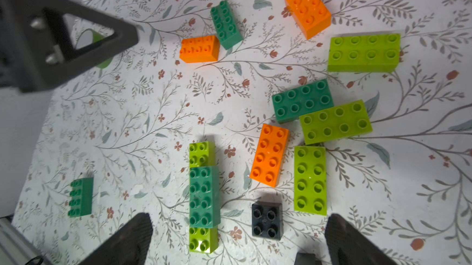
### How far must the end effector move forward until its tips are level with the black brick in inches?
2.8

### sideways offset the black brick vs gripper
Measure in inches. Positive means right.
1.2

